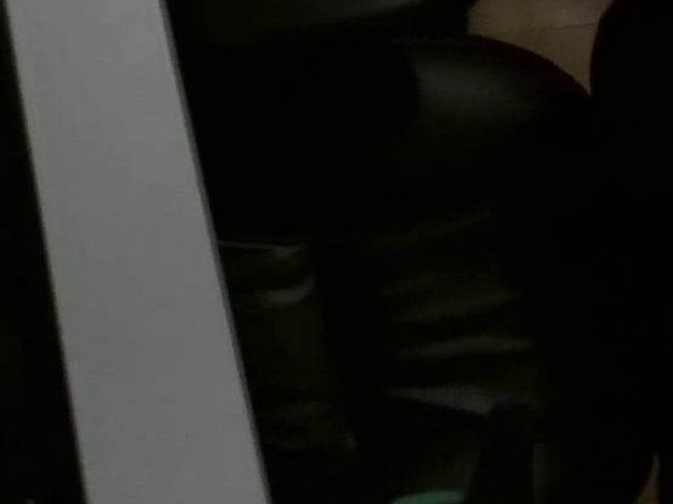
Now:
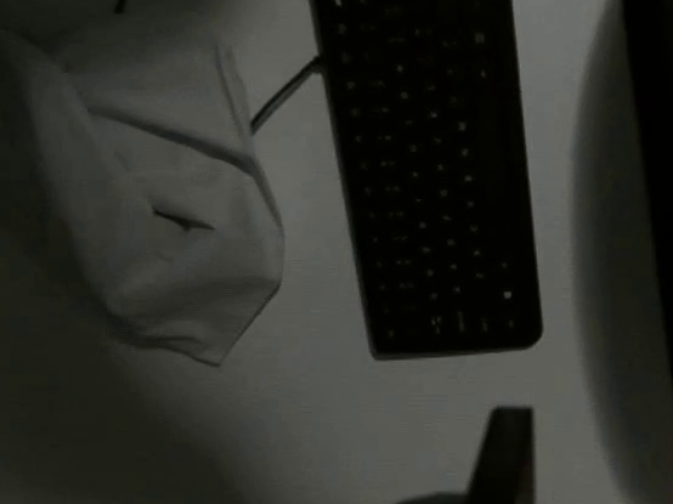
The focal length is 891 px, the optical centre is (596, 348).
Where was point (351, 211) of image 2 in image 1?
out of view
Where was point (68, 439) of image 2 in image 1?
out of view
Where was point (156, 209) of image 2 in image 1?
out of view
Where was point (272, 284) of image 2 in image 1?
out of view
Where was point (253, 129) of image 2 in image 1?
out of view
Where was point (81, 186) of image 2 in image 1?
out of view
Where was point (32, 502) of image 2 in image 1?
out of view
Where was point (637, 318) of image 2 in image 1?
out of view
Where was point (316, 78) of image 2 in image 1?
out of view
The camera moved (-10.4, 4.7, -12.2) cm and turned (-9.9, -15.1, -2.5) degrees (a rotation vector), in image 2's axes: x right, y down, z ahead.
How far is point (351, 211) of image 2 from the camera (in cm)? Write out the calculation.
Match in image 1: out of view, so can't triangulate
Estimated depth ≈ 68.5 cm
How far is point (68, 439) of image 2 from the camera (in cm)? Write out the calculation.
Match in image 1: out of view, so can't triangulate
Estimated depth ≈ 82.1 cm
